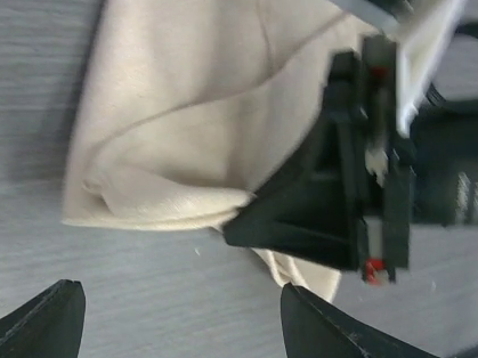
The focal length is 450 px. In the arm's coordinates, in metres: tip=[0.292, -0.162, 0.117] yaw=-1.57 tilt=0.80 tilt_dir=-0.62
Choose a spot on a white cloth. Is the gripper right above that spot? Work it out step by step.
White cloth: pixel (209, 63)
Going straight down, the gripper lands at: (81, 228)
Error right in the picture ~ 0.077 m
Error up in the picture ~ 0.086 m
Picture right, in the arm's axes = (cos(yaw), sin(yaw)) = (cos(-1.57), sin(-1.57)) = (0.001, -1.000)
Picture up, in the arm's axes = (-sin(yaw), cos(yaw)) = (1.000, 0.001)
Move = error right * picture right + error up * picture up = 0.077 * (0.001, -1.000) + 0.086 * (1.000, 0.001) = (0.086, -0.077) m
New position = tip + move = (0.292, -0.162) + (0.086, -0.077) = (0.378, -0.239) m
Length of the move = sqrt(0.086**2 + (-0.077)**2) = 0.115 m
Lined up (within 0.02 m)? 0.115 >= 0.02, so no
